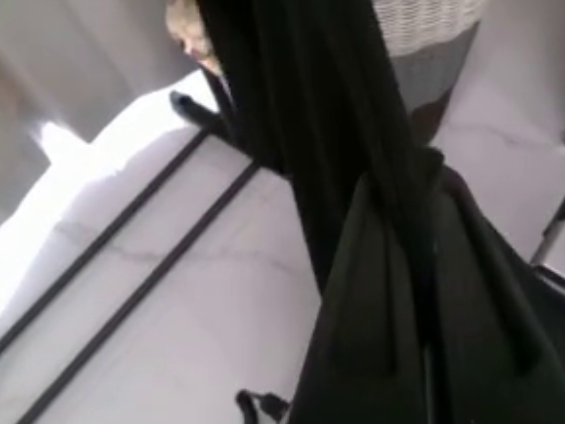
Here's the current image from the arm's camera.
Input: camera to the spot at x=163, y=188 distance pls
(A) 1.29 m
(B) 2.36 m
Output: (A)
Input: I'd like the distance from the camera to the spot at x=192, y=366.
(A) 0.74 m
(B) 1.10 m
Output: (B)
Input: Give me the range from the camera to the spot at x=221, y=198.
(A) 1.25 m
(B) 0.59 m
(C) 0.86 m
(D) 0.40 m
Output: (A)
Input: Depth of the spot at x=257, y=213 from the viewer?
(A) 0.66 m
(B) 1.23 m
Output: (B)
